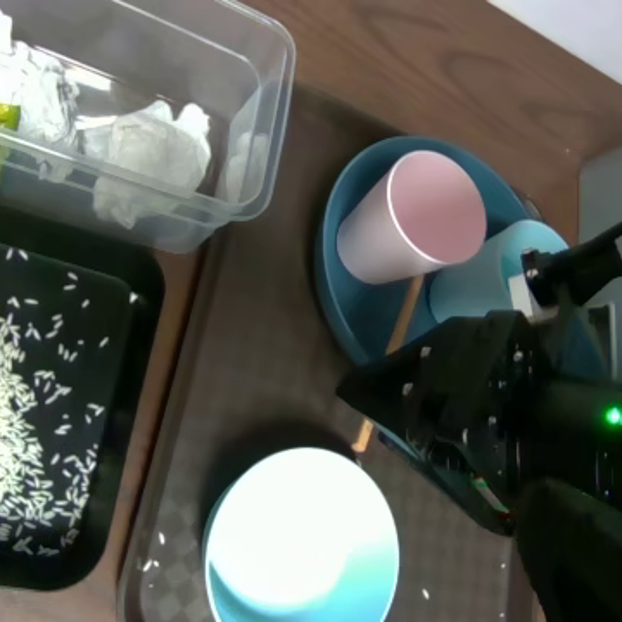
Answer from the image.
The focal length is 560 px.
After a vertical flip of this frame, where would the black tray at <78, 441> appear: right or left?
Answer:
left
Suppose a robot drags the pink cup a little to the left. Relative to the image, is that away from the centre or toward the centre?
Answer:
toward the centre
